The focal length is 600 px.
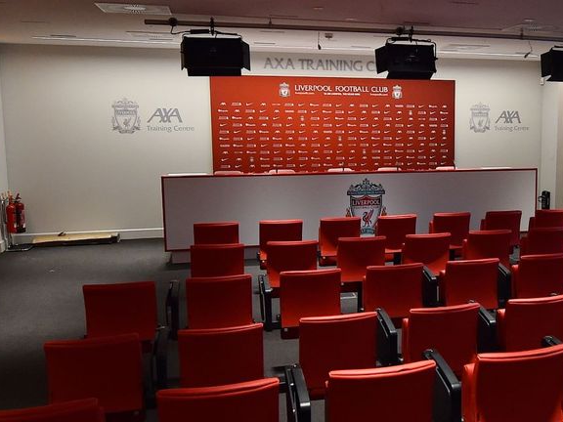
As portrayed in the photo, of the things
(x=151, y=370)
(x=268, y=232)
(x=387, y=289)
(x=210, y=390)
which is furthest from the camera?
(x=268, y=232)

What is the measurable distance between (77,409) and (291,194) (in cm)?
660

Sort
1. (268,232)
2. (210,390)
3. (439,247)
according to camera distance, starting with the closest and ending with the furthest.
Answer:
(210,390), (439,247), (268,232)

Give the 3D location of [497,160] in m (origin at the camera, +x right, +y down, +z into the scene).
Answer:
(4.50, -1.05, 12.23)

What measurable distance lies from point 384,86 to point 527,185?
3592 millimetres

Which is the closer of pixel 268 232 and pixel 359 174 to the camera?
pixel 268 232

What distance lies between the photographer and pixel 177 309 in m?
5.11

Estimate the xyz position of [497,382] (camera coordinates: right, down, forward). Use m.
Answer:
(1.07, 0.85, 2.91)

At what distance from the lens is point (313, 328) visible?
359 cm

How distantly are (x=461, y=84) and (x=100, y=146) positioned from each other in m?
7.07

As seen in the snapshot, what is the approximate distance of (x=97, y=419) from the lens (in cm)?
252

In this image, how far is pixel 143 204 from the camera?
11014 mm

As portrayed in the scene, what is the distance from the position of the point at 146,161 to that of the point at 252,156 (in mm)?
1934

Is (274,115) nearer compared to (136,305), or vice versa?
(136,305)

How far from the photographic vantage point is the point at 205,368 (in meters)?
3.51

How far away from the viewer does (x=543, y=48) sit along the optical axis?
10.3 m

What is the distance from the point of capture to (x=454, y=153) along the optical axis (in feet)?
39.5

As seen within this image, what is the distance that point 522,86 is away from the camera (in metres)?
12.1

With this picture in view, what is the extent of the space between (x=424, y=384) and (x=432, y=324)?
2.96ft

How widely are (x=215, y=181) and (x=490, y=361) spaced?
6302 mm

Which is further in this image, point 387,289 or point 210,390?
point 387,289

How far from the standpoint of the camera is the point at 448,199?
926 centimetres

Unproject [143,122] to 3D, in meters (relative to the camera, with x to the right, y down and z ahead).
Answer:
(-2.46, -1.58, 10.84)
